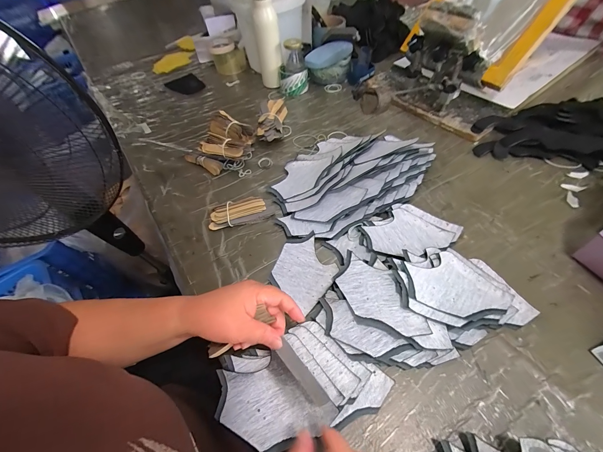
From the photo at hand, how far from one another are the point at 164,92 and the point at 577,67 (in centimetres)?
115.7

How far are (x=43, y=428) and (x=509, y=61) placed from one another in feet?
2.738

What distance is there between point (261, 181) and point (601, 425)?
581 mm

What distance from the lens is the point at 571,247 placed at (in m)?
0.408

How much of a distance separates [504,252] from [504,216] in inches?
2.94

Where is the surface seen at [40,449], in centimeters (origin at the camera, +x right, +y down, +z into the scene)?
(-16.4, 14.1, 16.5)

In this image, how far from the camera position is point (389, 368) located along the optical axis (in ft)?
1.096

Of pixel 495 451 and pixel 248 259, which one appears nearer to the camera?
pixel 495 451

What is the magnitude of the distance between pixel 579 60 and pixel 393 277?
2.707ft

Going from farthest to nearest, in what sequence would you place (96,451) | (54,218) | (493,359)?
1. (54,218)
2. (493,359)
3. (96,451)

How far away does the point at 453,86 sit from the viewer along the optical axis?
1.868 feet

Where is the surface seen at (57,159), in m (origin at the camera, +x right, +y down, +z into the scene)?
(-0.410, -0.111, 0.441)

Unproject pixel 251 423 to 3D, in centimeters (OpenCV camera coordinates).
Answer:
(-5.7, 22.4, 29.9)

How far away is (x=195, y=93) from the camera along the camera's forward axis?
0.792 metres

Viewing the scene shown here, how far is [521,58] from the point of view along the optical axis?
0.524 metres

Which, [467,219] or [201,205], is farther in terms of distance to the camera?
[201,205]

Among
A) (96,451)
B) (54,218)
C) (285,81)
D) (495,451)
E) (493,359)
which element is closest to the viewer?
(96,451)

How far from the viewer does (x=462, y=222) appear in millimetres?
459

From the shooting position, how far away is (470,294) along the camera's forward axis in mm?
360

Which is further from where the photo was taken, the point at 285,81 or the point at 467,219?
the point at 285,81

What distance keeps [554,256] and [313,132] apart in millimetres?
516

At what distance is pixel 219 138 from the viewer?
1.843 feet

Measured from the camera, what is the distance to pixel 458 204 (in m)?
0.482
